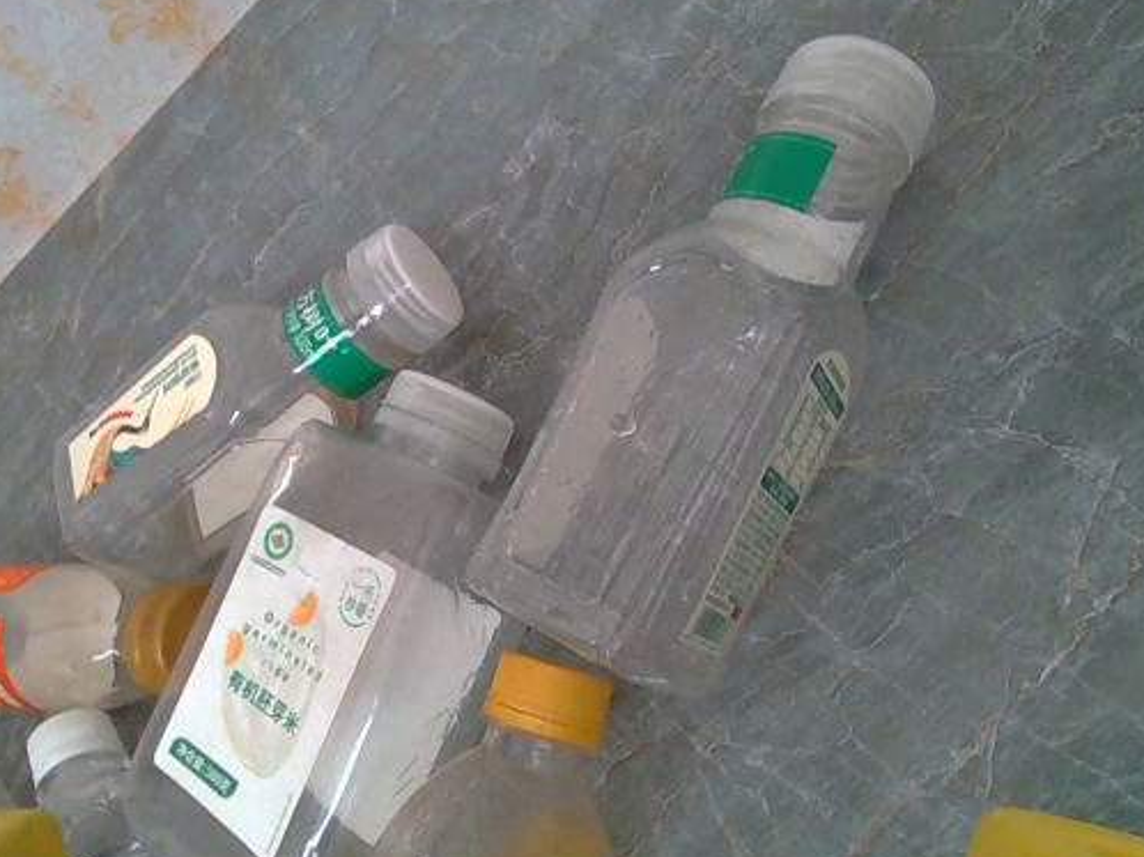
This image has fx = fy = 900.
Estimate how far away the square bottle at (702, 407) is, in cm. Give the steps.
Actual size ≈ 16.2 cm
Edges: (580, 653), (884, 45)
Size in pixels = √((884 − 580)² + (653 − 45)²) = 680 px
Distance = focal length × actual size ÷ size in pixels = 900 × 16.2 ÷ 680 = 21.4 cm
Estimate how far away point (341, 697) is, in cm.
23.8
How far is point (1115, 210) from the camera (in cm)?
21.6
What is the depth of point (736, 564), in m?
0.209
